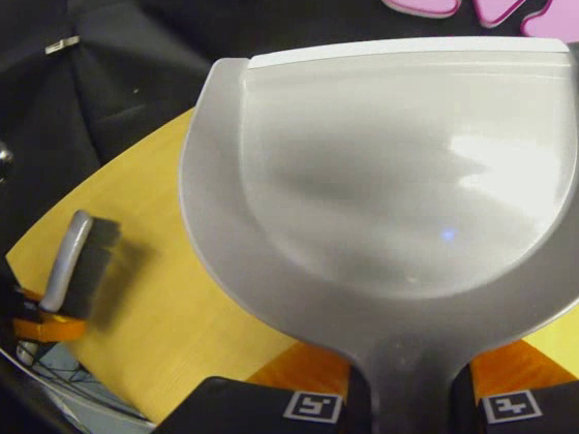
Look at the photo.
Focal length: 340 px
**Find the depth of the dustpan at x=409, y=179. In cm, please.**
Approximately 13.5 cm.

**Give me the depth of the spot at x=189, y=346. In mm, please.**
The depth is 375 mm.

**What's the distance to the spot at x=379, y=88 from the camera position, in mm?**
Approximately 134 mm.

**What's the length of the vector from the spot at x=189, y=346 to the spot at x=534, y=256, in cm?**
~38.9 cm

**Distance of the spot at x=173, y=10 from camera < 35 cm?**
no

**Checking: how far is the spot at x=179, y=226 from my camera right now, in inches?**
About 20.0 in.

